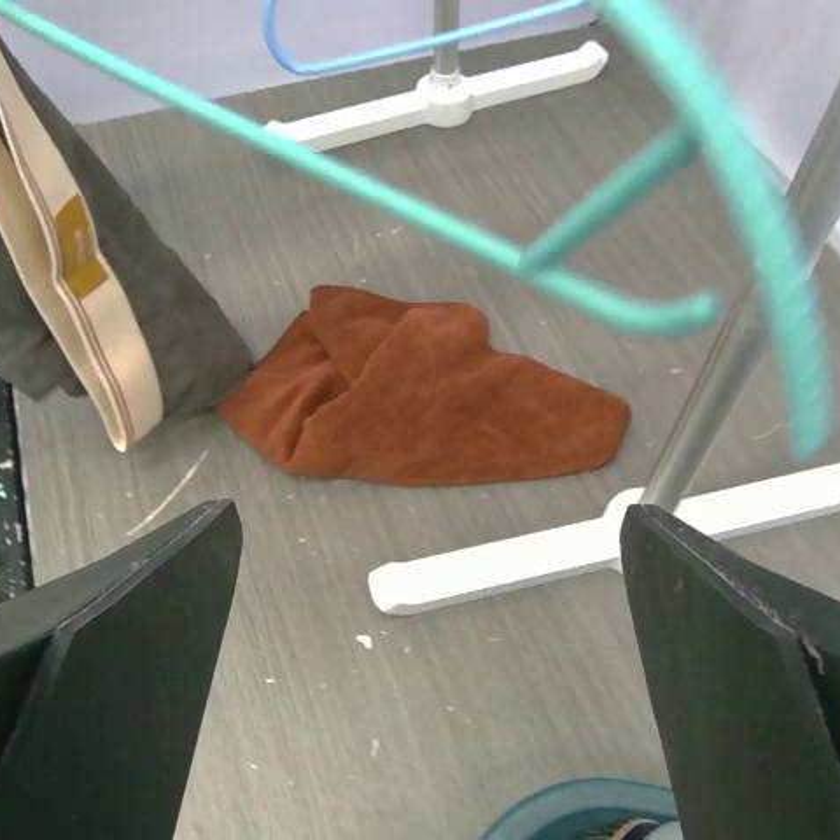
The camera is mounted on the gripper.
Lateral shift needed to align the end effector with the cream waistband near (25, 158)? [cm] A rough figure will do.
left: 19 cm
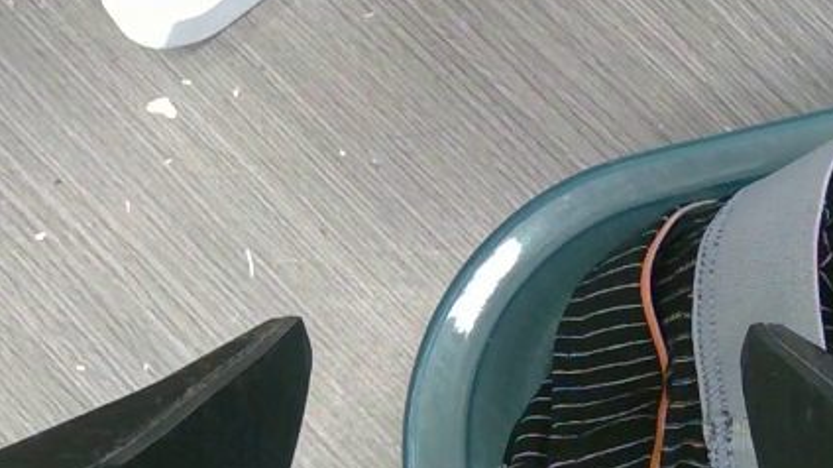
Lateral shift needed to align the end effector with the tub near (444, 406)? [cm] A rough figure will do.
left: 2 cm
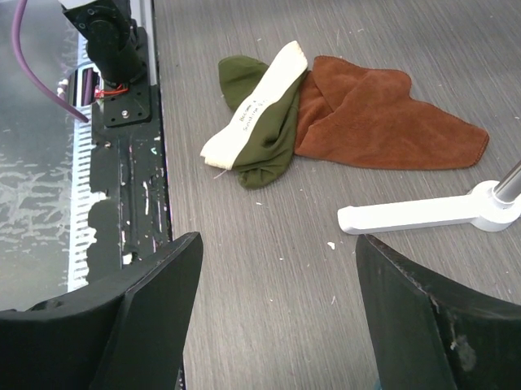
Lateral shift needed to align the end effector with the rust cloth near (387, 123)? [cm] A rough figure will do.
right: 14 cm
